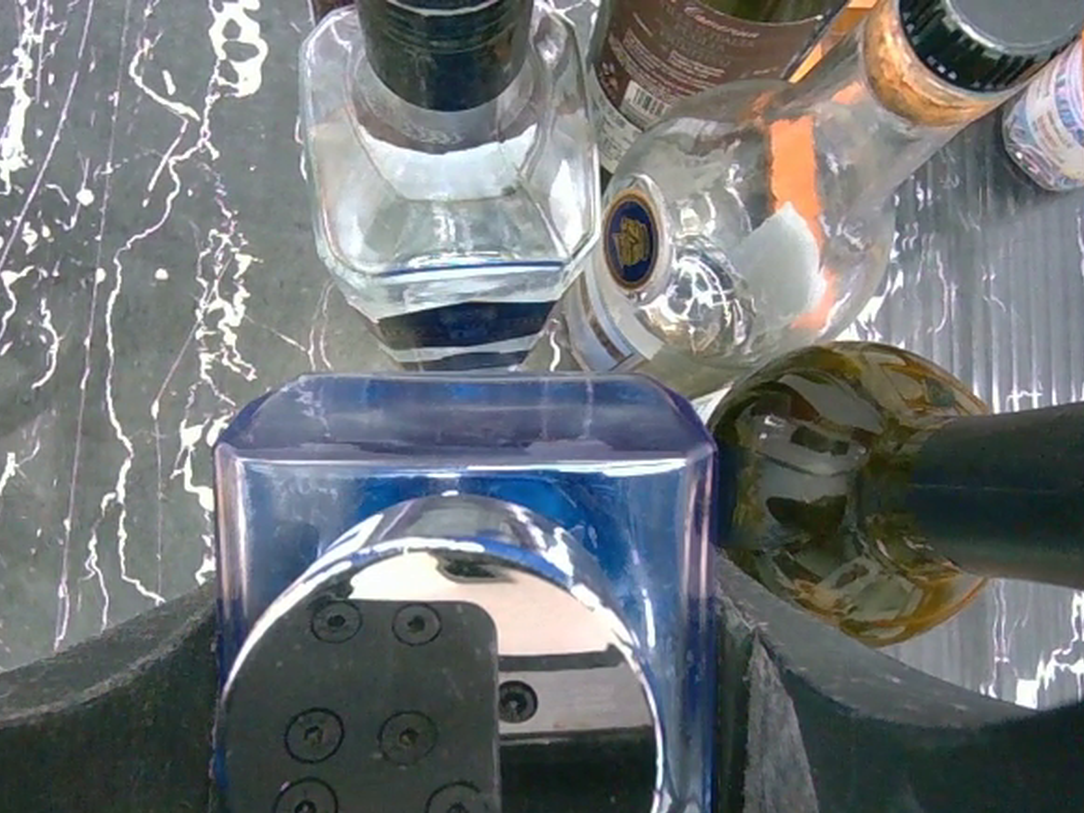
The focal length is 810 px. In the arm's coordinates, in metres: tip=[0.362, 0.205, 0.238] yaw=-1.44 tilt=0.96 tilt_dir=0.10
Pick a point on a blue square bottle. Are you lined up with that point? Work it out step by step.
Blue square bottle: at (467, 467)
Going straight down, the gripper lands at: (488, 551)
Error right in the image ≈ -0.003 m
Error up in the image ≈ 0.014 m
Image right, in the arm's axes = (cos(yaw), sin(yaw)) = (cos(-1.44), sin(-1.44)) = (0.130, -0.991)
Image up, in the arm's axes = (-sin(yaw), cos(yaw)) = (0.991, 0.130)
Move = error right × image right + error up × image up = -0.003 × (0.130, -0.991) + 0.014 × (0.991, 0.130) = (0.013, 0.005) m
Goal = tip + move = (0.362, 0.205) + (0.013, 0.005) = (0.375, 0.210) m
Distance to move = √(0.013² + 0.005²) = 0.014 m
Lined up (within 0.02 m)? 0.014 < 0.02, so yes
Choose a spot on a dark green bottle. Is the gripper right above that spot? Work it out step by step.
Dark green bottle: at (859, 485)
Going straight down, the gripper lands at: (488, 551)
Error right in the image ≈ 0.075 m
Error up in the image ≈ 0.012 m
Image right, in the arm's axes = (cos(yaw), sin(yaw)) = (cos(-1.44), sin(-1.44)) = (0.130, -0.991)
Image up, in the arm's axes = (-sin(yaw), cos(yaw)) = (0.991, 0.130)
Move = error right × image right + error up × image up = 0.075 × (0.130, -0.991) + 0.012 × (0.991, 0.130) = (0.022, -0.073) m
Goal = tip + move = (0.362, 0.205) + (0.022, -0.073) = (0.384, 0.132) m
Distance to move = √(0.022² + (-0.073)²) = 0.076 m
Lined up (within 0.02 m)? 0.076 ≥ 0.02, so no
